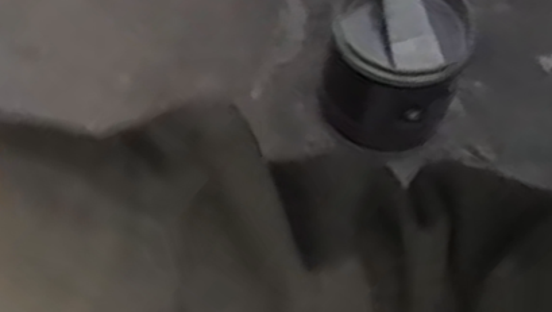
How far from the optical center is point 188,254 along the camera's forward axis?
0.30 metres

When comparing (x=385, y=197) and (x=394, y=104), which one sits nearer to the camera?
(x=385, y=197)

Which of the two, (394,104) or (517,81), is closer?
(394,104)

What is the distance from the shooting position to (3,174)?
10.35 inches

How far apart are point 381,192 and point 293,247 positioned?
6.6cm

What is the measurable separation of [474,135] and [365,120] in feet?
0.48

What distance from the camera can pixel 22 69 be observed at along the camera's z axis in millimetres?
1157

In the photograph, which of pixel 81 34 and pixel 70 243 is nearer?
pixel 70 243

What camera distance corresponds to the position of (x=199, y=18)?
1.22 metres

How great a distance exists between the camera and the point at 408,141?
44.72 inches

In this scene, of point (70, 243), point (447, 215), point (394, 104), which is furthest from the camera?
point (394, 104)

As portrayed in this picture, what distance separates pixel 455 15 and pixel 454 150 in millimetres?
164

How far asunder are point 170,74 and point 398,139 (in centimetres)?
28.0

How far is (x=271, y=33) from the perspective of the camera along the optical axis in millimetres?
1224

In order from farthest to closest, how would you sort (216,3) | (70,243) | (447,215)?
(216,3), (447,215), (70,243)

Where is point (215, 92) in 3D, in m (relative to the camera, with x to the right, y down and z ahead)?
(-0.073, -0.076, 1.166)

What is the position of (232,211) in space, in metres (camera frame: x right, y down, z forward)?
(-0.014, 0.018, 0.316)

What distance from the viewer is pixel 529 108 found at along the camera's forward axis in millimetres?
1208

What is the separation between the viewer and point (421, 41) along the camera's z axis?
1043 millimetres

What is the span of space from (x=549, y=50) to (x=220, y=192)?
1021 millimetres

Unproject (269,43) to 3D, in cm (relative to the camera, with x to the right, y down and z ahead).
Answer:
(-0.9, -14.0, 121.9)

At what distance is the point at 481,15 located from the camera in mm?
1282

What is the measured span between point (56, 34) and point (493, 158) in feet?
1.78
